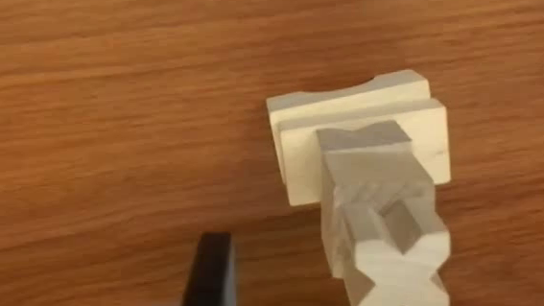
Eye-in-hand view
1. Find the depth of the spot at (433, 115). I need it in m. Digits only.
0.245
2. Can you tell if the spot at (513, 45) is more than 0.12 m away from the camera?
Yes
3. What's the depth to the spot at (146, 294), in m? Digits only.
0.311
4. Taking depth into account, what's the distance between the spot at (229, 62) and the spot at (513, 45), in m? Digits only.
0.116
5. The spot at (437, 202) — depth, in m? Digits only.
0.303
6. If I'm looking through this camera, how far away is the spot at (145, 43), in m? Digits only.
0.282
